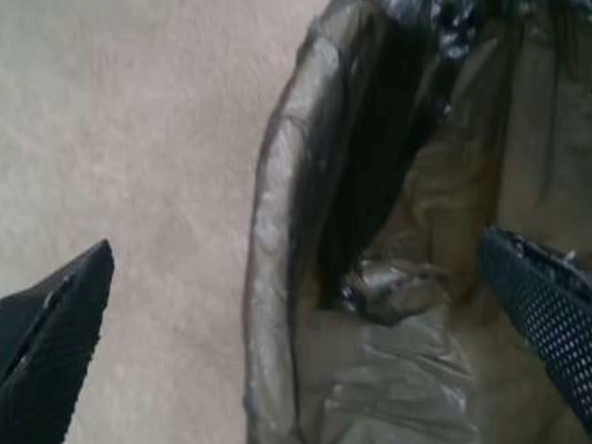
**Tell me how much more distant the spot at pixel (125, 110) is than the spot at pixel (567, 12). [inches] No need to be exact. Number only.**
9

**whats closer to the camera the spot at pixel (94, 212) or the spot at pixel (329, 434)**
spot at pixel (329, 434)

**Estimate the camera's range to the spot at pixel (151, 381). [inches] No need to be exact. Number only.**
14

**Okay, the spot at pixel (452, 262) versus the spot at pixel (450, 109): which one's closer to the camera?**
spot at pixel (450, 109)

